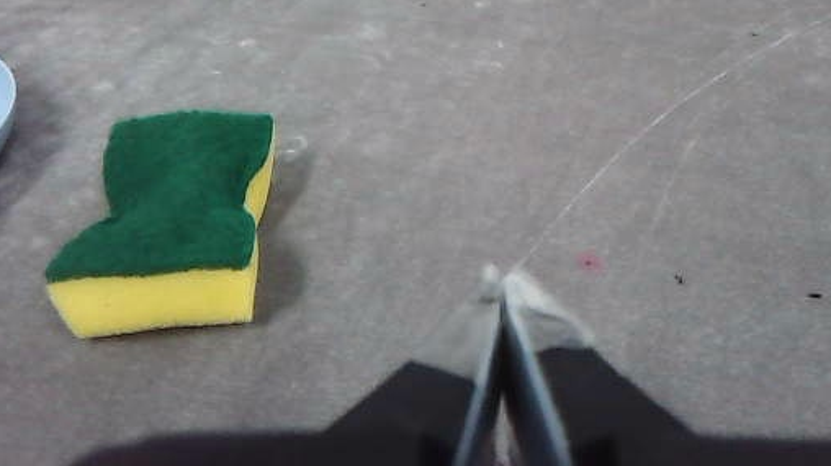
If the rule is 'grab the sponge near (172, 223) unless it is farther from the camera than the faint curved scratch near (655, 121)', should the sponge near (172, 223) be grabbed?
yes
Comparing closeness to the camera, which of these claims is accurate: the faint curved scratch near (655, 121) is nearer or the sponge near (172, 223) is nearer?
the sponge is nearer
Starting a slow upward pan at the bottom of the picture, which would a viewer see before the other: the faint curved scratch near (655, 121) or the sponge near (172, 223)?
the sponge
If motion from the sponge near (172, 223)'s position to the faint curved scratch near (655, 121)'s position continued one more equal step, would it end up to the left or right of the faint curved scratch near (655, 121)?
right
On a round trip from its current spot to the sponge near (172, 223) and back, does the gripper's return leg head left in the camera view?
no
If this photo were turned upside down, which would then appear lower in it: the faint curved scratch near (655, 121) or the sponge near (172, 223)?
the faint curved scratch
